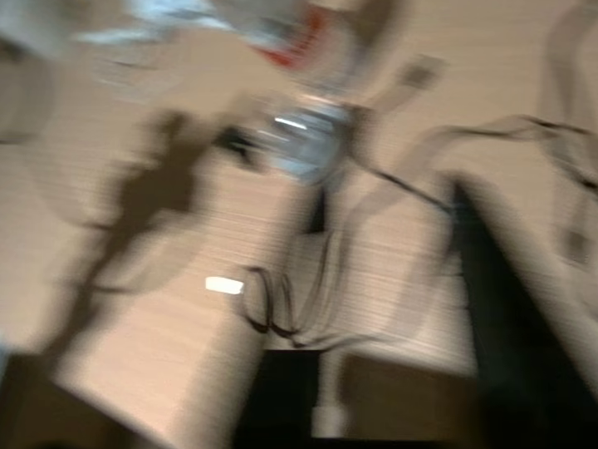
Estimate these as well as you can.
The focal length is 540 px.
Tell me whether the spot at pixel (x=231, y=222) is closer to the camera than the spot at pixel (x=366, y=384).
A. Yes
B. No
Answer: B. No
is the spot at pixel (x=410, y=232) behind the spot at pixel (x=33, y=81) depth-wise
A. No
B. Yes
Answer: A. No
Which of the spot at pixel (x=415, y=96) and the spot at pixel (x=155, y=346) is the camera farther from?
A. the spot at pixel (x=415, y=96)
B. the spot at pixel (x=155, y=346)
Answer: B. the spot at pixel (x=155, y=346)
How far would I have to move to get from the spot at pixel (x=155, y=346) to the spot at pixel (x=366, y=384) in a straight line?
A. 26 cm
B. 57 cm
C. 126 cm
Answer: A. 26 cm
Work out how far the spot at pixel (x=323, y=283) is from the camera's viewpoint.
A. 25 cm
B. 88 cm
C. 46 cm
Answer: C. 46 cm
Checking: how far is the spot at pixel (x=231, y=222) from the spot at pixel (x=410, y=232)?
A. 34 cm
B. 21 cm
Answer: B. 21 cm
From the spot at pixel (x=33, y=81), how far is the spot at pixel (x=323, y=283)?
A. 81 cm
B. 124 cm
Answer: A. 81 cm
